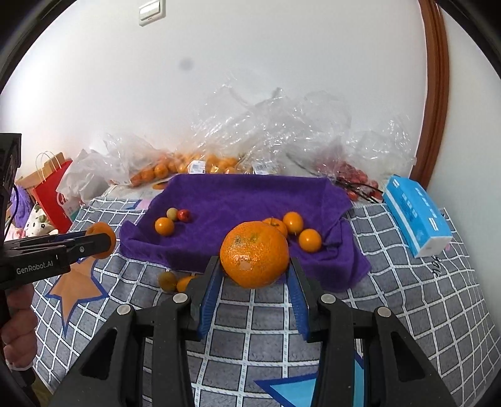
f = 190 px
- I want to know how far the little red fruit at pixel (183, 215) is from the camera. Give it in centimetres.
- I'd estimate 31.9 centimetres.
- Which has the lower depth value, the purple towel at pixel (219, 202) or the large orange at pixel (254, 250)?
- Closer: the large orange
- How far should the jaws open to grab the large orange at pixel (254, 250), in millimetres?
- Roughly 38 millimetres.
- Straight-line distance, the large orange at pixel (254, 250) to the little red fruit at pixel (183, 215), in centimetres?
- roughly 24.9 centimetres
